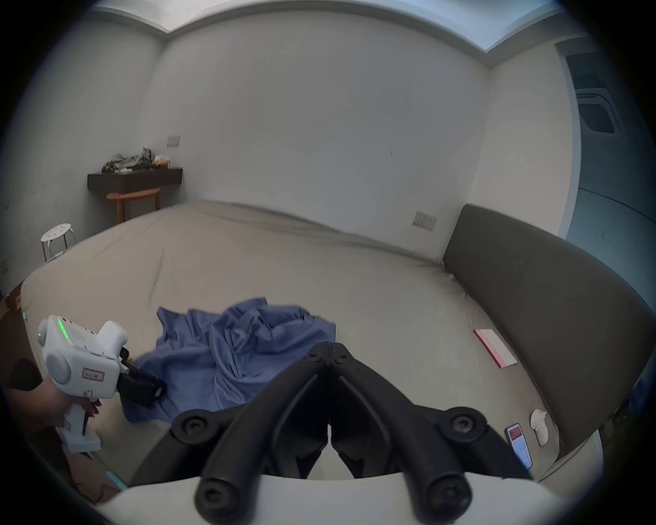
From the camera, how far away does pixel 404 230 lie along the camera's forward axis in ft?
4.40

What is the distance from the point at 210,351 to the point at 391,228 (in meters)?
1.31

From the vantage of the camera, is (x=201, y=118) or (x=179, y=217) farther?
(x=201, y=118)

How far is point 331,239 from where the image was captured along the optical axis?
1142 mm

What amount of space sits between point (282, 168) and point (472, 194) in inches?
55.26

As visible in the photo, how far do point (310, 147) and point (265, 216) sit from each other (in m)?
0.56

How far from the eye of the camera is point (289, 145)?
1163 millimetres

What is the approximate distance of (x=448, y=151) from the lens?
1.07m

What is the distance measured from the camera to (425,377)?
1.286 feet

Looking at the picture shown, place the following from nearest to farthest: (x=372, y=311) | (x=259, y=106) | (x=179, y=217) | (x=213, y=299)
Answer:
(x=213, y=299) → (x=372, y=311) → (x=179, y=217) → (x=259, y=106)

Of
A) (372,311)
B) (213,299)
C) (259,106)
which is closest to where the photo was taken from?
(213,299)

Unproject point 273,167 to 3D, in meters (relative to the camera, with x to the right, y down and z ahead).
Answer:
(-0.382, -0.671, 1.231)

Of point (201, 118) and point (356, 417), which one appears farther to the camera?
point (201, 118)

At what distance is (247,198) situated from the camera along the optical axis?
52.57 inches

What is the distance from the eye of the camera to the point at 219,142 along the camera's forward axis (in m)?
1.16

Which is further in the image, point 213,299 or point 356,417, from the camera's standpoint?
point 213,299

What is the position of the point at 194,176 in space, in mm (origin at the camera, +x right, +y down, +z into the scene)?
(-1114, -725, 1280)

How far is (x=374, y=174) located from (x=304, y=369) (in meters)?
1.34

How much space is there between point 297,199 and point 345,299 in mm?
933

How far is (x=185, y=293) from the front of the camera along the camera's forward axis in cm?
44.1

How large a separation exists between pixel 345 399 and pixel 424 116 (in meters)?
1.57

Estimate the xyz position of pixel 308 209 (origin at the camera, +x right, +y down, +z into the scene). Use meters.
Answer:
(-0.136, -0.380, 1.339)

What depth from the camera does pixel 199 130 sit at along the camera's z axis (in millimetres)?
1114
